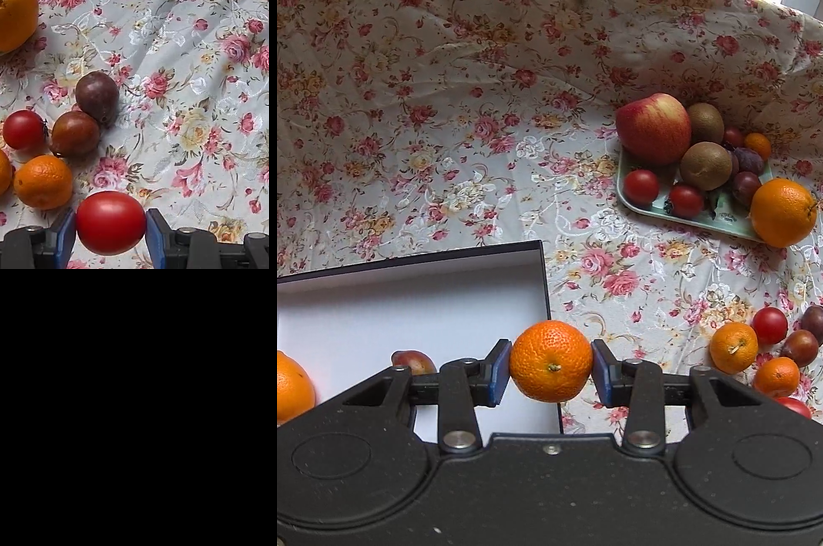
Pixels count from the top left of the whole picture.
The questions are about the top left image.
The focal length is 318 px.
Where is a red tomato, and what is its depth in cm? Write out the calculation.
Pixel: (110, 223)
Opposite edges: (107, 190), (114, 255)
Span in pixels = √((114 - 107)² + (255 - 190)²) = 65 px
True span ≈ 2.7 cm
Distance = focal length × true span / span in pixels = 318 × 2.7 / 65 = 13.2 cm
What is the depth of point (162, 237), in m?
0.100
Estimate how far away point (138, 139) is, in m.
0.246
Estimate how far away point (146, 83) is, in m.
0.256
